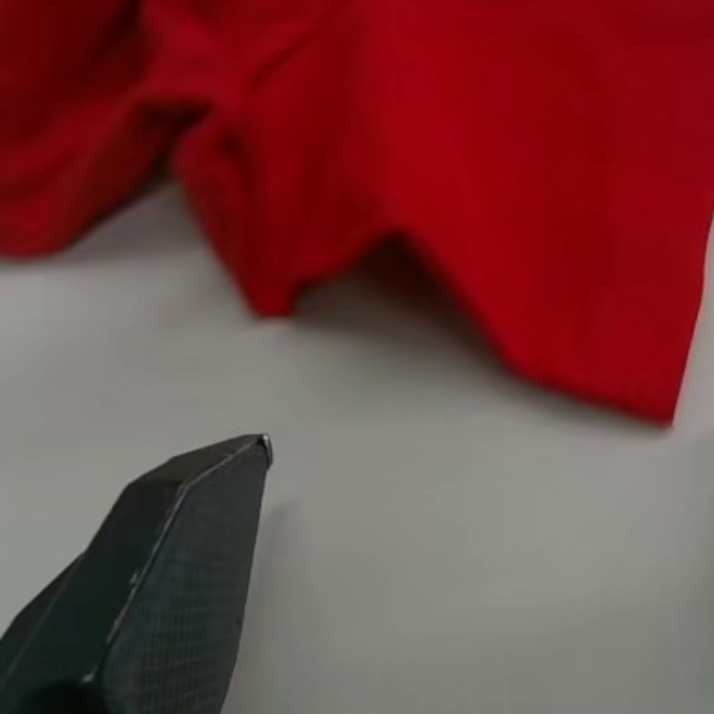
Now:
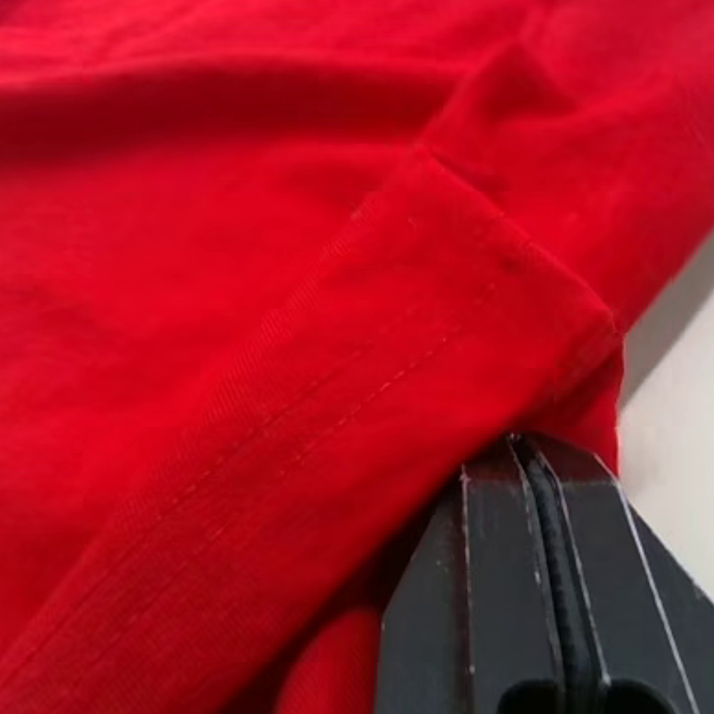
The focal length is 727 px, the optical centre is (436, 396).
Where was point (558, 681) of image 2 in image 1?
on the gripper
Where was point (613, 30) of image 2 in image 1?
out of view
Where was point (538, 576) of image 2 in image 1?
on the gripper
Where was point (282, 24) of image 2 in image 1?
out of view
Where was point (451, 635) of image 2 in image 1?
on the gripper
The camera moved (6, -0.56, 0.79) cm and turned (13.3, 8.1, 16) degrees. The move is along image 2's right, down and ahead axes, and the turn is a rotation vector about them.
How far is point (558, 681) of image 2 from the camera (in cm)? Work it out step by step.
Same point in image 1: it moves with the camera, so can't triangulate
Depth ≈ 5.5 cm
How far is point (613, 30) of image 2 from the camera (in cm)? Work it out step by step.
Same point in image 1: out of view, so can't triangulate
Depth ≈ 12.5 cm
